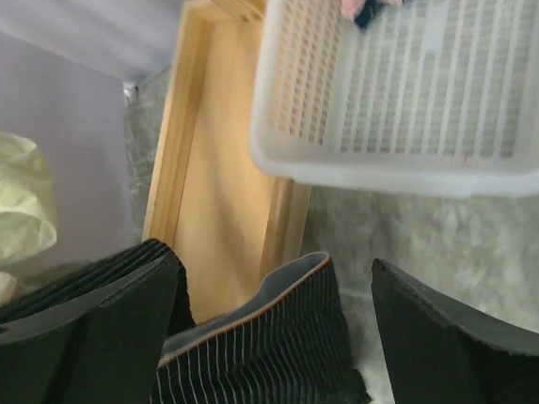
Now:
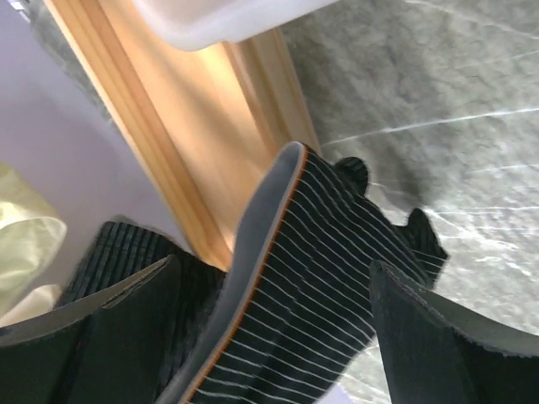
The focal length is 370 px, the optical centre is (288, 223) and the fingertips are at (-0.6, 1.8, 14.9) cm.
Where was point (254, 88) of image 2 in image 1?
[278, 219]
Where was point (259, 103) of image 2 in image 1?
[276, 229]
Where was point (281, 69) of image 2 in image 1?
[298, 218]
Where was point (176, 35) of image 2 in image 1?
[264, 161]
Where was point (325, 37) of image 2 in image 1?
[335, 215]
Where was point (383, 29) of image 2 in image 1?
[372, 228]
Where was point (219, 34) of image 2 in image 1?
[293, 173]
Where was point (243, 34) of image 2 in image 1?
[306, 179]
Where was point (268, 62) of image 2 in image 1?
[293, 209]
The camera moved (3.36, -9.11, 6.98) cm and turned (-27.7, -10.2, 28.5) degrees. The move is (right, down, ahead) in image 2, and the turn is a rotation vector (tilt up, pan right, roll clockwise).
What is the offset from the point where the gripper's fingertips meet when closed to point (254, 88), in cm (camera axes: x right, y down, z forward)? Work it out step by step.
In image 1: (278, 219)
Lens distortion: small
Corrected for the turn = (278, 219) rotated by (27.7, 10.2, -28.5) degrees = (296, 19)
Disparity in y = 19 − 88 = -69 px
Pixels from centre = 19 − 223 = -204 px
Depth = (focal length × move down − pixels from centre × move ahead) / disparity = (370 × (-9.11) − (-204) × 6.98) / (-69) = (-3370.7 − (-1423.92)) / (-69) = -1946.78 / (-69) = 28.2 cm
Right of the camera = (x − centre x) × depth / focal length = (254 − 288) × 28.2 / 370 = -2.6 cm
Down from the camera = (y − centre y) × depth / focal length = (88 − 223) × 28.2 / 370 = -10.3 cm
Offset = (right, down, depth) − fingertips = (-2.6, -10.3, 28.2) − (-0.6, 1.8, 14.9) = (-2.0, -12.1, 13.3) cm
Would closing now pinch that exact spot? no
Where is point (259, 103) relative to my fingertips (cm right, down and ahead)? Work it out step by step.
In image 1: (276, 229)
Lens distortion: small
Corrected for the turn = (276, 229) rotated by (27.7, 10.2, -28.5) degrees = (300, 32)
Disparity in y = 32 − 103 = -71 px
Pixels from centre = 32 − 223 = -191 px
Depth = (focal length × move down − pixels from centre × move ahead) / disparity = (370 × (-9.11) − (-191) × 6.98) / (-71) = (-3370.7 − (-1333.18)) / (-71) = -2037.52 / (-71) = 28.7 cm
Right of the camera = (x − centre x) × depth / focal length = (259 − 288) × 28.7 / 370 = -2.2 cm
Down from the camera = (y − centre y) × depth / focal length = (103 − 223) × 28.7 / 370 = -9.3 cm
Offset = (right, down, depth) − fingertips = (-2.2, -9.3, 28.7) − (-0.6, 1.8, 14.9) = (-1.6, -11.1, 13.8) cm
Would closing now pinch that exact spot? no
